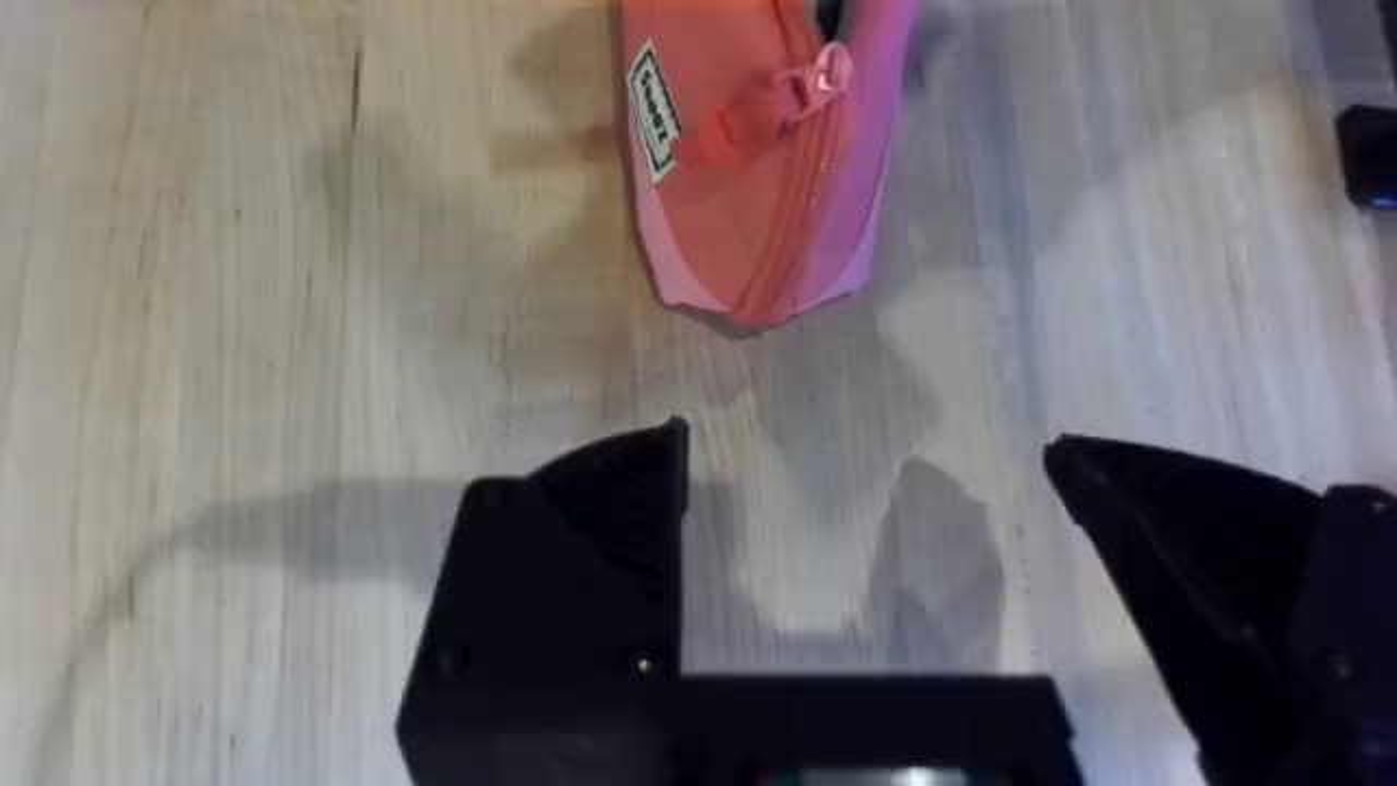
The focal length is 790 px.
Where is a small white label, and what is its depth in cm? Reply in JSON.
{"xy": [658, 118], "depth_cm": 24.6}
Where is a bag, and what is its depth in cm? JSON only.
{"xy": [765, 77], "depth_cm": 20.3}
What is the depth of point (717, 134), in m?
0.220
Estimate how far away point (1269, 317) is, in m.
0.327
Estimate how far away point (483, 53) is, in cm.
28.5
